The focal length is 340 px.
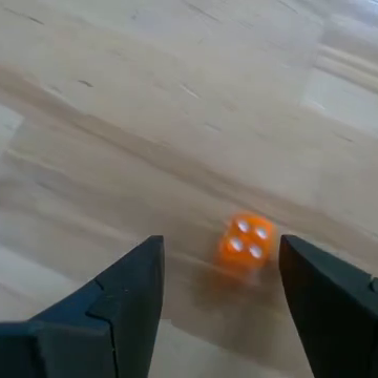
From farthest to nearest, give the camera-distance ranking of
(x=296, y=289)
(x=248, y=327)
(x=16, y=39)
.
(x=16, y=39) > (x=248, y=327) > (x=296, y=289)

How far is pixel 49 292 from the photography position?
0.376ft

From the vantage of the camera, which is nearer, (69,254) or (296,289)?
(296,289)

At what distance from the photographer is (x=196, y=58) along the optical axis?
133 millimetres

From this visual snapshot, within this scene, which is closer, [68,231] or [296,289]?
[296,289]

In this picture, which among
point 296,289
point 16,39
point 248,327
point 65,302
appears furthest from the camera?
point 16,39

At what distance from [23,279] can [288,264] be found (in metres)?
0.09

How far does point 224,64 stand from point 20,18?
0.274 feet

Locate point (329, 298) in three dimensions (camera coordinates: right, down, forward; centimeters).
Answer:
(3.1, 2.4, 7.4)

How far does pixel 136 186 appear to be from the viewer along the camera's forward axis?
0.12m

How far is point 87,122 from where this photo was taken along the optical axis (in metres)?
0.13

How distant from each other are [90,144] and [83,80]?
26 mm

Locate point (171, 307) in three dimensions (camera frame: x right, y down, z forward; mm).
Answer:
(-6, 40, 114)

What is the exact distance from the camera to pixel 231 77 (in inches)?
5.17

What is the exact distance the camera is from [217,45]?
0.13 meters

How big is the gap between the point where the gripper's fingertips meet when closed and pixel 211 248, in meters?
0.01

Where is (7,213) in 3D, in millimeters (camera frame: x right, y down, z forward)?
(-64, 9, 120)

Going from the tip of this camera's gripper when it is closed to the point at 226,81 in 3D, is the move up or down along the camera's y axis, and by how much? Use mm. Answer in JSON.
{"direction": "up", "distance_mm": 60}

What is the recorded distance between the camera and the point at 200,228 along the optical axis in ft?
0.39

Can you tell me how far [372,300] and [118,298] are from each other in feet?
0.16

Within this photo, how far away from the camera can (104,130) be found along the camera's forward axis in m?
0.13

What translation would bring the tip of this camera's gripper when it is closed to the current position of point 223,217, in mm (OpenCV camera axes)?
(-1, -8, 11)

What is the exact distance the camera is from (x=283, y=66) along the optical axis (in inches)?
5.22

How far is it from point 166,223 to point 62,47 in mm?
80

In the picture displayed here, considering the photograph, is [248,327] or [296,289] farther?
[248,327]

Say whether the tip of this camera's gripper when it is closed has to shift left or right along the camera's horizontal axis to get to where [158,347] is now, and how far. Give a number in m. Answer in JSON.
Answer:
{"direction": "left", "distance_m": 0.023}

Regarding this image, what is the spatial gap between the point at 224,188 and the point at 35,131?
0.238ft
